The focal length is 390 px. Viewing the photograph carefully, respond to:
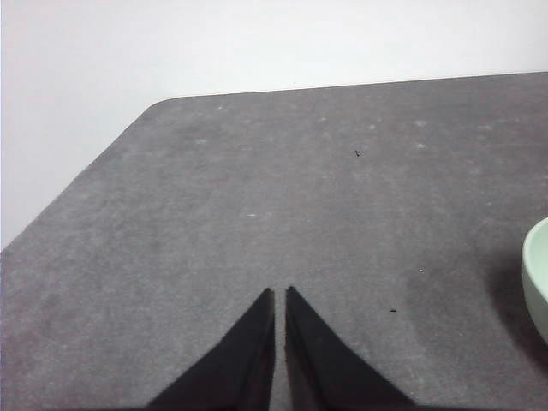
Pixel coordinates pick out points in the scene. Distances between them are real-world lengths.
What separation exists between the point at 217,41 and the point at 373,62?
0.879 feet

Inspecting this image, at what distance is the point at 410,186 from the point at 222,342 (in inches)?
13.63

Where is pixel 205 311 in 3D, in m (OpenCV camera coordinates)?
(-0.054, 0.076, 0.281)

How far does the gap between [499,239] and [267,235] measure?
0.193 meters

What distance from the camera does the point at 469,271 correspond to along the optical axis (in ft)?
0.958

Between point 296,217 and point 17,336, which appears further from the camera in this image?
point 296,217

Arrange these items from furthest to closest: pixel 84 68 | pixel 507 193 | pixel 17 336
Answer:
pixel 84 68 > pixel 507 193 > pixel 17 336

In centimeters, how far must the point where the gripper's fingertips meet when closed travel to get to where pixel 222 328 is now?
15.9

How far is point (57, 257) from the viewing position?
351 mm

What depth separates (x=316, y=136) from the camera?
1.718ft

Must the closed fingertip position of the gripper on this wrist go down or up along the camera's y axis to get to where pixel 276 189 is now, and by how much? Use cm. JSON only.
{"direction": "up", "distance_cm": 4.7}

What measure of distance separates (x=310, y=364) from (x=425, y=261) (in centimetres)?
24.9

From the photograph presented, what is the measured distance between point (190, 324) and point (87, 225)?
0.612ft

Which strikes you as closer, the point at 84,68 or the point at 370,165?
the point at 370,165

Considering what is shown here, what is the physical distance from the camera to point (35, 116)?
75.0cm

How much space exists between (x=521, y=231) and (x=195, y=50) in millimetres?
570

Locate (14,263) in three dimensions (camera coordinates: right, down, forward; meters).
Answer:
(-0.237, 0.051, 0.349)

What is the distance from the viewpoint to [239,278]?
30.5 centimetres

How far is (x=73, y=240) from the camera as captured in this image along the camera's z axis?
371 millimetres

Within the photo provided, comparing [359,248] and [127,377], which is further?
[359,248]

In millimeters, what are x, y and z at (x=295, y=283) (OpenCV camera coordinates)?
(12, 59, 295)

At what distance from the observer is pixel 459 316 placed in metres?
0.258

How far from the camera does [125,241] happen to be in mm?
361

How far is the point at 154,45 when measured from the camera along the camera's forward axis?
2.205 feet

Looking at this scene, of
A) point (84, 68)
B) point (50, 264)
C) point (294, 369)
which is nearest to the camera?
point (294, 369)

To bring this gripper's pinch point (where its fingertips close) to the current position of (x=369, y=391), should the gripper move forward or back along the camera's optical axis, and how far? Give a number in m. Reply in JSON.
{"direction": "back", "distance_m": 0.053}

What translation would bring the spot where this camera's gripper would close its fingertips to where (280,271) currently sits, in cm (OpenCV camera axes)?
(-0.1, 2.2, 18.6)
